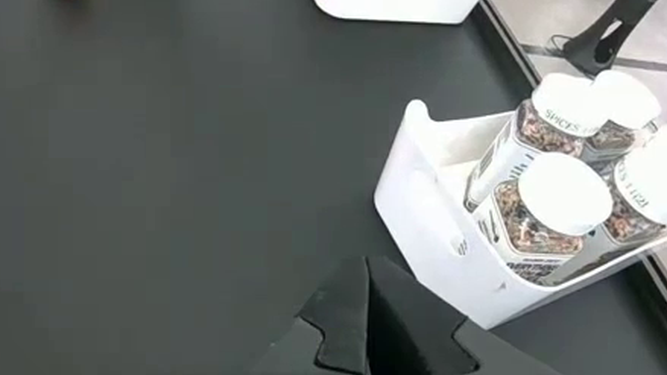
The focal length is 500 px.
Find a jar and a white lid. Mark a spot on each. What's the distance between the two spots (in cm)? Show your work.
Jar: at (537, 216), depth ~ 24.7 cm
White lid: at (564, 193), depth ~ 24.9 cm
Gap across the image ~ 1.9 cm
Depth gap = 24.9 - 24.7 = 0.2 cm
Straight-line distance = sqrt(gap across the image**2 + depth gap**2) = sqrt(1.9**2 + 0.2**2) = 1.9 cm
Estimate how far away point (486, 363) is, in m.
0.061
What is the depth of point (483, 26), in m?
0.547
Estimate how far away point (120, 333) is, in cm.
25.6
